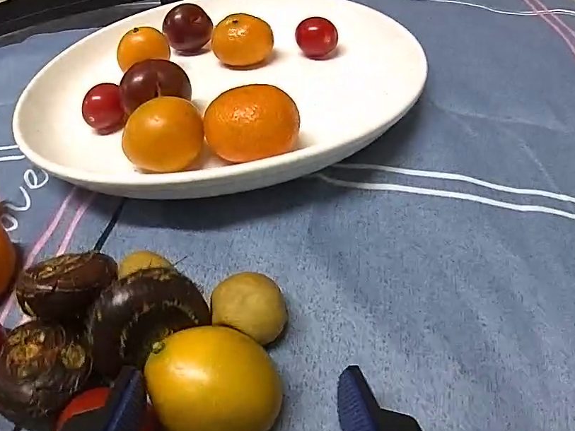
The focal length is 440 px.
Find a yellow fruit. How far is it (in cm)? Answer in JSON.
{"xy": [214, 391], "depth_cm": 11.1}
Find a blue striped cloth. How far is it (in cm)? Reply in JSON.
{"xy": [537, 270], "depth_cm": 15.5}
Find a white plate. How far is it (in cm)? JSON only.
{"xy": [352, 95], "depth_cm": 24.4}
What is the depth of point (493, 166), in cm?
19.8
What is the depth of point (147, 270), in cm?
13.7
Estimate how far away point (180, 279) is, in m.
0.140
